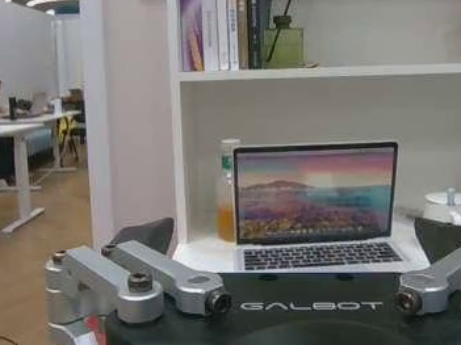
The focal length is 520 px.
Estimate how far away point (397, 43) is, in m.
1.246
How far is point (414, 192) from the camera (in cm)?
127.3
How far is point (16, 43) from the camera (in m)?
5.760
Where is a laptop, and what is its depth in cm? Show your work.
Location: (315, 205)
Edges: (236, 209), (392, 206)
Size in the image = √((392 − 236)² + (209 − 206)²) = 156 px
Actual size ≈ 29.1 cm
Distance = focal length × actual size / size in the image = 520 × 29.1 / 156 = 97.0 cm
